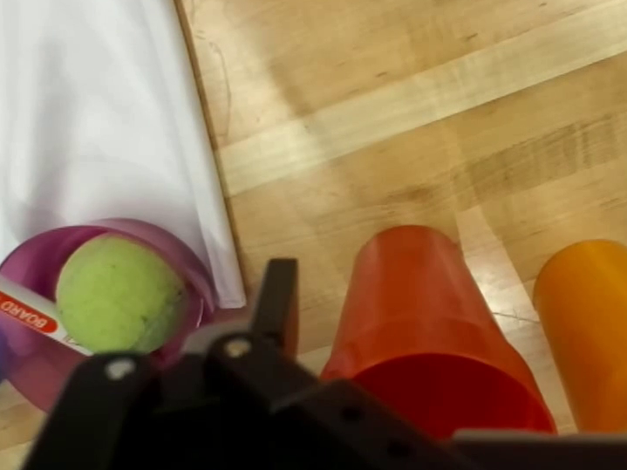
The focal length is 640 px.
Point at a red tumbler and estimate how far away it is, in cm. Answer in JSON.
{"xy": [423, 350], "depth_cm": 22.0}
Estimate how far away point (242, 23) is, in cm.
32.3
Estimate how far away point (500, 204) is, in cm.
34.5
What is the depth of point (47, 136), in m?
0.343
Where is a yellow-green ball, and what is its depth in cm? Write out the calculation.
Pixel: (120, 289)
Endpoints: (56, 293), (184, 293)
Span in pixels = 184 - 56 = 128 px
Physical span ≈ 5.9 cm
Depth = focal length * physical span / span in pixels = 640 * 5.9 / 128 = 29.5 cm
